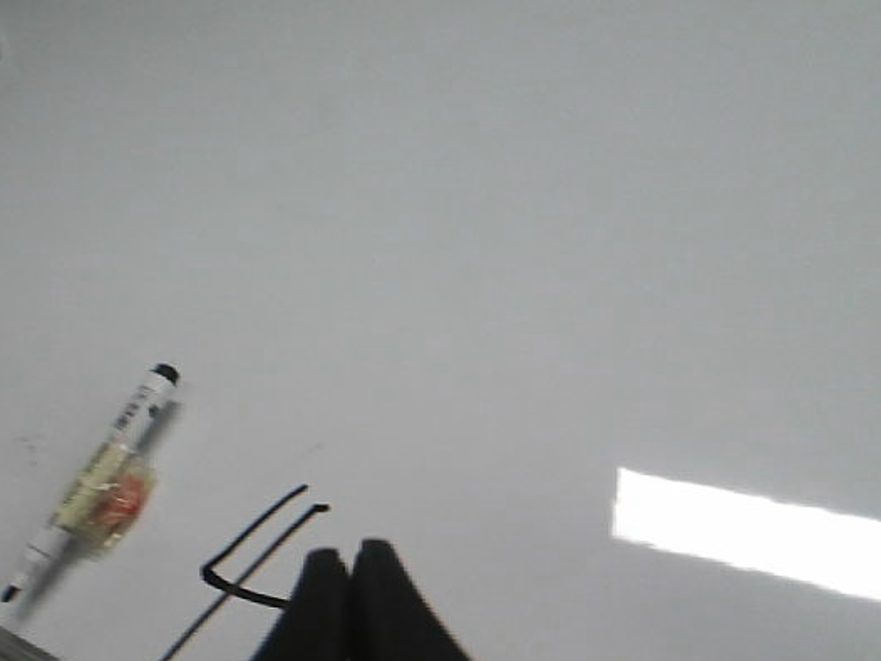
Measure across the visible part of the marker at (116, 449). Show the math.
Real span ≈ 13.0 cm
Endpoints: (14, 598), (173, 368)
Span in the image = √((173 - 14)² + (598 - 368)²) = 280 px
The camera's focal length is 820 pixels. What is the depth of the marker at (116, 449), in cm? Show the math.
Distance from the camera = focal length · real span / span in the image = 820 · 13.0 / 280 = 38.1 cm
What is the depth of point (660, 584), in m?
0.305
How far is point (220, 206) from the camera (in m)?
0.513
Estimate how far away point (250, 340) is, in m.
0.440
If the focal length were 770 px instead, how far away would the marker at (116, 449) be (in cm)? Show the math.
Distance from the camera = focal length · real span / span in the image = 770 · 13.0 / 280 = 35.8 cm
